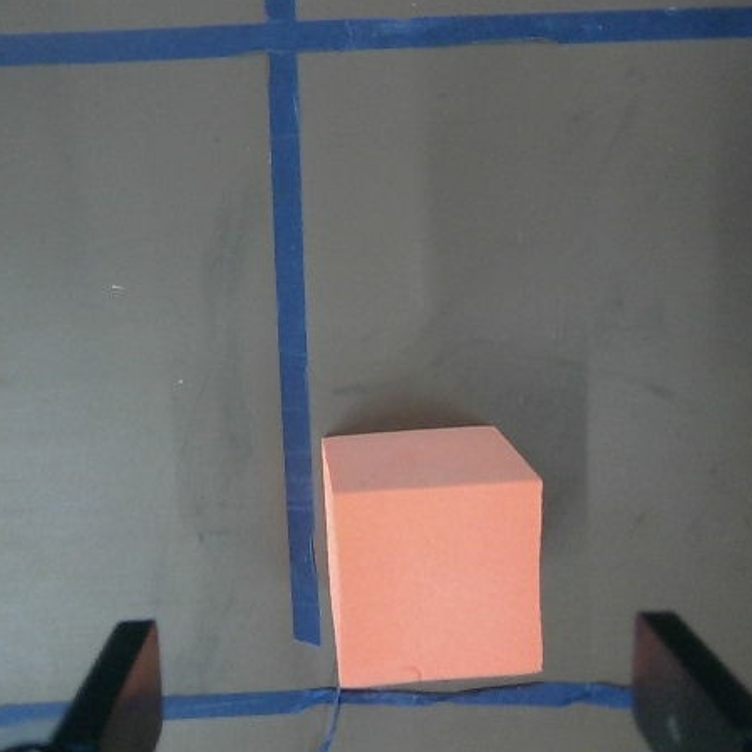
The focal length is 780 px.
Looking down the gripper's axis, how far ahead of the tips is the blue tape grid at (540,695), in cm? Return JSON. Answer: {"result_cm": 13}
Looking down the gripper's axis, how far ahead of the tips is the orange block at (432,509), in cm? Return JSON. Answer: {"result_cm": 6}
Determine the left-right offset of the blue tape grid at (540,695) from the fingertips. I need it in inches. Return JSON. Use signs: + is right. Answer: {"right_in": 3}
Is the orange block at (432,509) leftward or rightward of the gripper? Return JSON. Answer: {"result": "right"}
